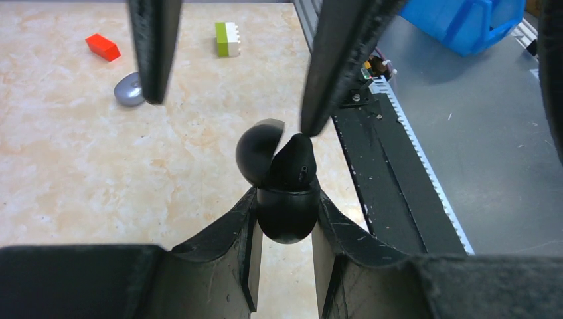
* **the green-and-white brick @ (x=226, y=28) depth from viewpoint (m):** 0.547
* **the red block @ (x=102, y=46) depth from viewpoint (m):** 0.503
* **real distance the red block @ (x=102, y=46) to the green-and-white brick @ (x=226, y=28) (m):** 0.221
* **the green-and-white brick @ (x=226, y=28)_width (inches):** 1.7
